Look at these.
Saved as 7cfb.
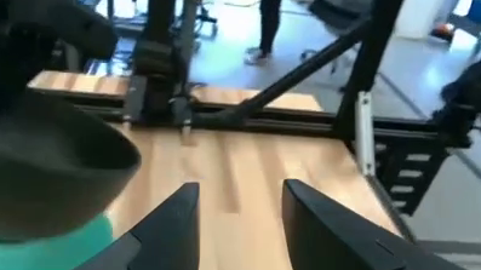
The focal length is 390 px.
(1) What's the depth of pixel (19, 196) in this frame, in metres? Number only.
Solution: 0.181
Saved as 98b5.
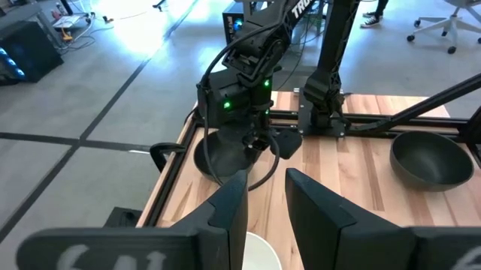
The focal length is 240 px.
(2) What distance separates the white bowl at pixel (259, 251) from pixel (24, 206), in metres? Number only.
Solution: 1.966
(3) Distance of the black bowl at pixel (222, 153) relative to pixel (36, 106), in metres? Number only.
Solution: 2.814
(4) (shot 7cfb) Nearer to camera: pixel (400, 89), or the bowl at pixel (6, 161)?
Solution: bowl at pixel (6, 161)
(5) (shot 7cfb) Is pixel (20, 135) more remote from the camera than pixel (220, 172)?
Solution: No.
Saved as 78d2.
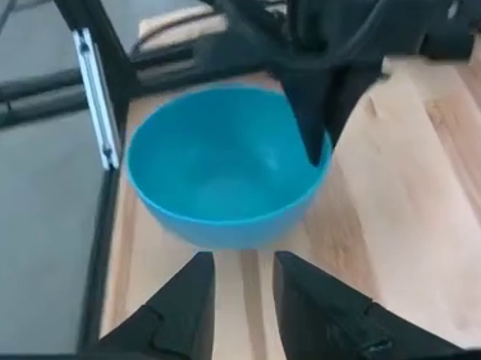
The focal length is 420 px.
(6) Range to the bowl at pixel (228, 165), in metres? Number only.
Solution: 0.395
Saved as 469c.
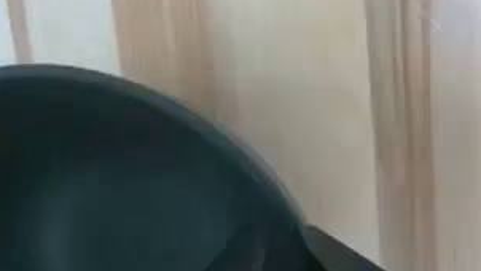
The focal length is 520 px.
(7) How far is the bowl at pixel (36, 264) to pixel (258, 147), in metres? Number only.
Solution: 0.088
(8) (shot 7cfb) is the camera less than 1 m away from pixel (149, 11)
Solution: Yes.
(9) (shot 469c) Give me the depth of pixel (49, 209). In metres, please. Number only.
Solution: 0.172
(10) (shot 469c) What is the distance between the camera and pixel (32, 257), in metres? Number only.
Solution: 0.174
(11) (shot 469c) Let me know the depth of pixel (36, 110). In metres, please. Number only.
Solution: 0.146
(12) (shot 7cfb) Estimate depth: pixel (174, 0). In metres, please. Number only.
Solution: 0.598
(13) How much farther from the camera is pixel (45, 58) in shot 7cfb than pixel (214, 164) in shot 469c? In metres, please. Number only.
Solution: 0.118
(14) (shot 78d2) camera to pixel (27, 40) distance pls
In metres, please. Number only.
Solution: 2.374
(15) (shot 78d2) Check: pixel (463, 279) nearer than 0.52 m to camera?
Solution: Yes.
